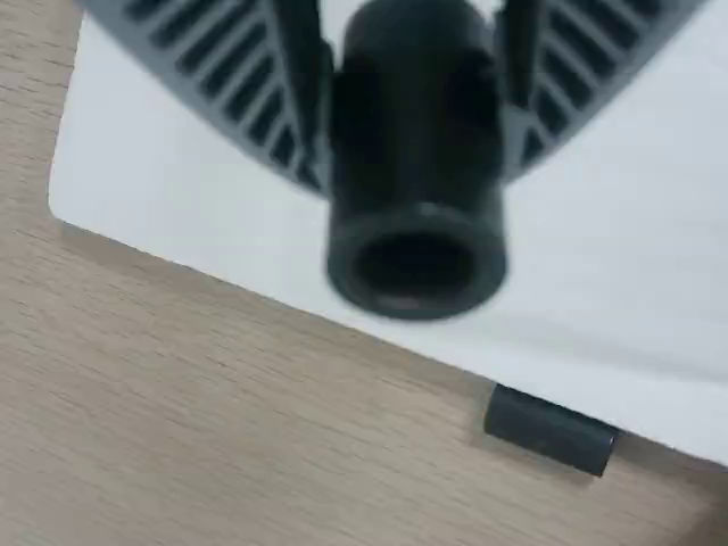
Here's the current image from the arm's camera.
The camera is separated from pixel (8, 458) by 24.0 cm.
